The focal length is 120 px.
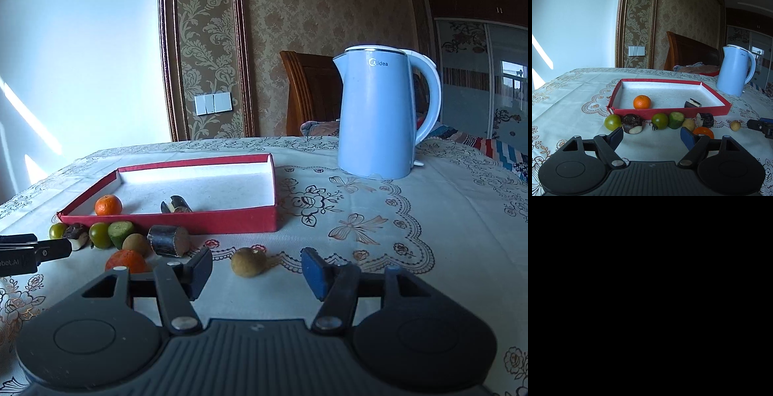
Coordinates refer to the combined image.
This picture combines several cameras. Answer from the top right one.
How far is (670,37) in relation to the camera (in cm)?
120.8

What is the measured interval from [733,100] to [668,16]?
1.254 metres

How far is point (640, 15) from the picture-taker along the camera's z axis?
882 millimetres

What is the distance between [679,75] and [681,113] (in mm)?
439

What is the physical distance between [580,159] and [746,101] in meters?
0.586

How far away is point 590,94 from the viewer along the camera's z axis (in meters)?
0.344

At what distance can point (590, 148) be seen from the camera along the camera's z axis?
3.30 inches

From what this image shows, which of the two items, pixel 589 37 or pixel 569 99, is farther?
pixel 589 37

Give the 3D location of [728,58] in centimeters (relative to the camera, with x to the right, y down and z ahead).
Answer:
(35.0, -18.7, 43.2)

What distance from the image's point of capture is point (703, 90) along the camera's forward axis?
0.431 m

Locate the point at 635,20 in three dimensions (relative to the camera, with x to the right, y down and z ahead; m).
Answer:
(-0.152, -0.699, 0.876)

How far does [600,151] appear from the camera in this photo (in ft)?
0.227

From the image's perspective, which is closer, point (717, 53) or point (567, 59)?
point (567, 59)

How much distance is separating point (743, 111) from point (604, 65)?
3.250ft

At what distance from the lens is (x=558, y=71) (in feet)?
2.245

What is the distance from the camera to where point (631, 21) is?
33.70 inches

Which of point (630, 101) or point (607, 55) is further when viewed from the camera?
point (607, 55)
